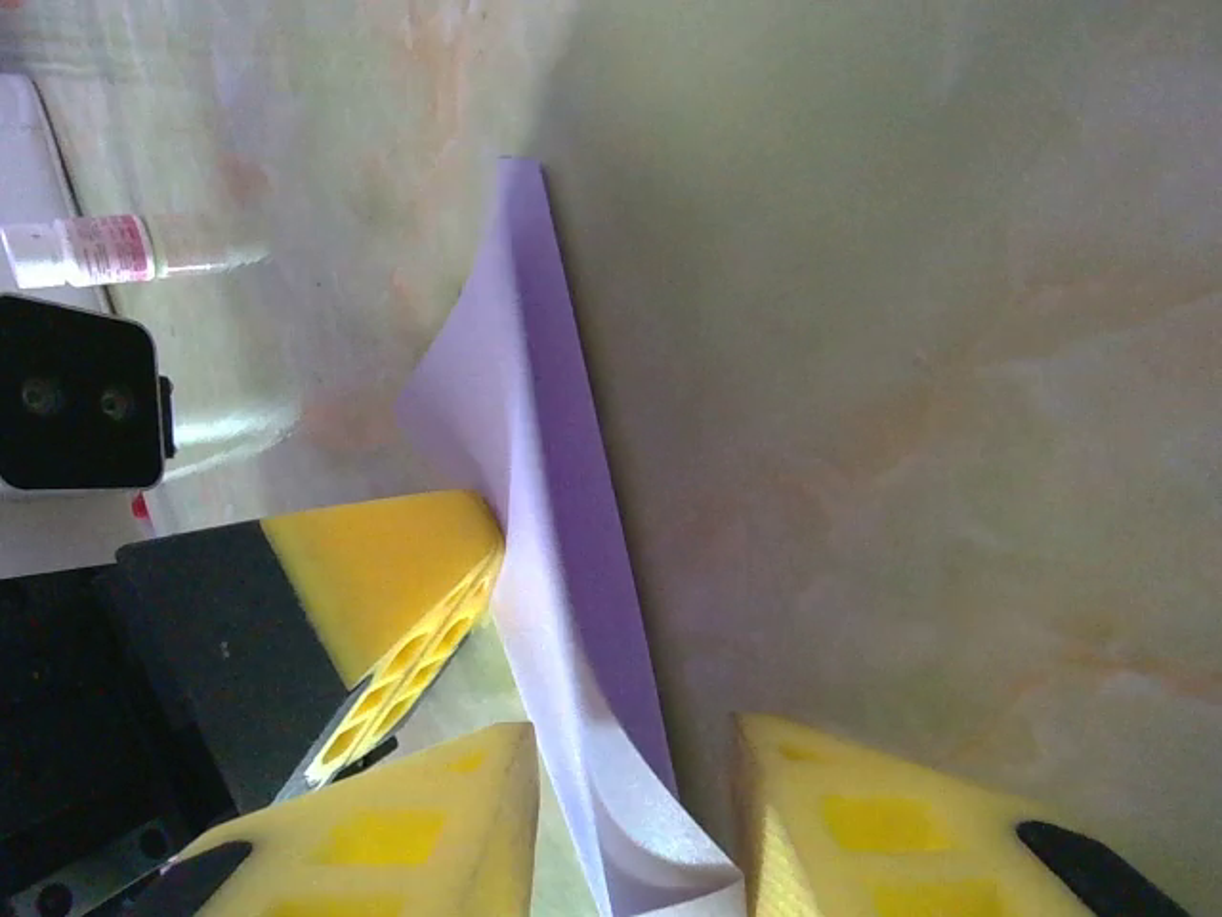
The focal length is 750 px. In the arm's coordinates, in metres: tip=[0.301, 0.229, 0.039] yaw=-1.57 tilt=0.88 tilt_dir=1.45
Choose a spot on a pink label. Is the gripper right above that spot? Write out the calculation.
Pink label: pixel (111, 249)
Going straight down, the gripper lands at: (765, 669)
Error right in the image: about -0.344 m
Error up in the image: about 0.051 m
Image right, in the arm's axes = (cos(yaw), sin(yaw)) = (cos(-1.57), sin(-1.57)) = (0.001, -1.000)
Image up, in the arm's axes = (-sin(yaw), cos(yaw)) = (1.000, 0.001)
Move = error right * image right + error up * image up = -0.344 * (0.001, -1.000) + 0.051 * (1.000, 0.001) = (0.051, 0.344) m
Target = tip + move = (0.301, 0.229) + (0.051, 0.344) = (0.352, 0.573) m
Length of the move = sqrt(0.051^2 + 0.344^2) = 0.348 m
Lined up (within 0.02 m)? 0.348 >= 0.02, so no
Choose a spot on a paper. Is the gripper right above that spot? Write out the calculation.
Paper: pixel (493, 405)
Going straight down, the gripper lands at: (765, 669)
Error right in the image: about -0.063 m
Error up in the image: about 0.028 m
Image right, in the arm's axes = (cos(yaw), sin(yaw)) = (cos(-1.57), sin(-1.57)) = (0.001, -1.000)
Image up, in the arm's axes = (-sin(yaw), cos(yaw)) = (1.000, 0.001)
Move = error right * image right + error up * image up = -0.063 * (0.001, -1.000) + 0.028 * (1.000, 0.001) = (0.028, 0.063) m
Target = tip + move = (0.301, 0.229) + (0.028, 0.063) = (0.329, 0.292) m
Length of the move = sqrt(0.028^2 + 0.063^2) = 0.069 m
Lined up (within 0.02 m)? 0.069 >= 0.02, so no
